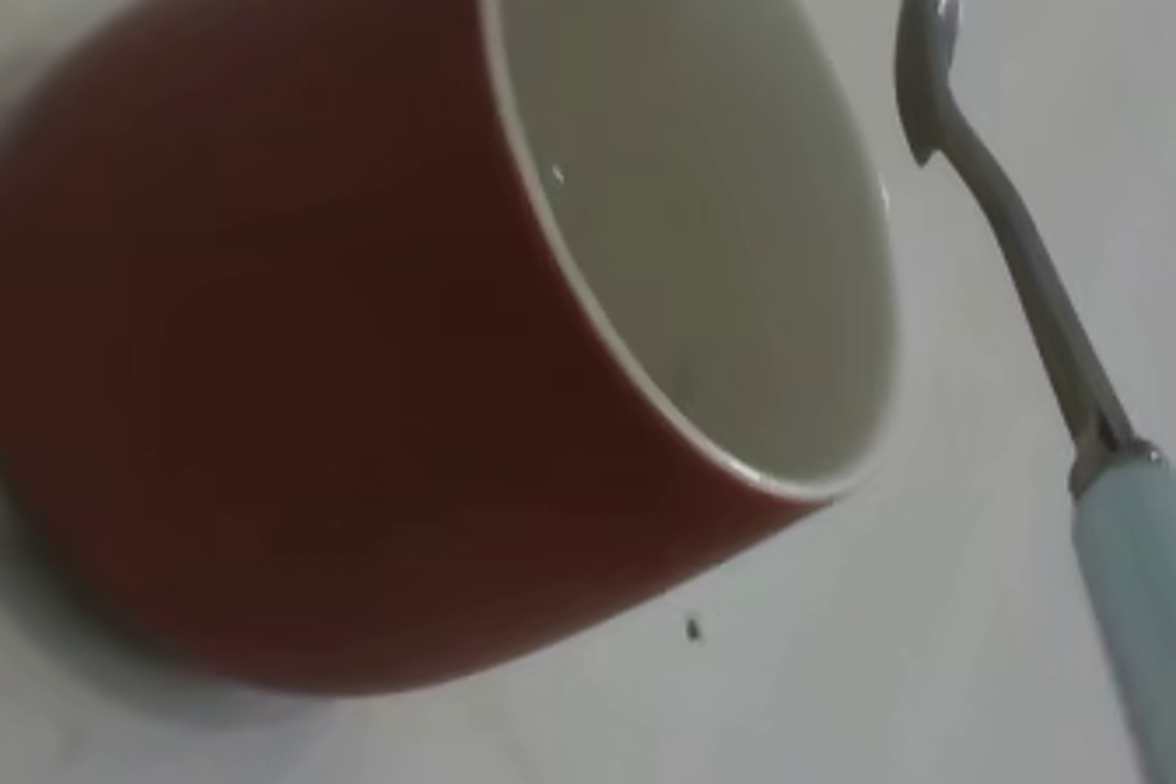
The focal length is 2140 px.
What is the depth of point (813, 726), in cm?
39.7
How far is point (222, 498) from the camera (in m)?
0.24
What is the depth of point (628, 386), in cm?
21.7
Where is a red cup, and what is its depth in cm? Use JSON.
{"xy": [428, 271], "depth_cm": 21.9}
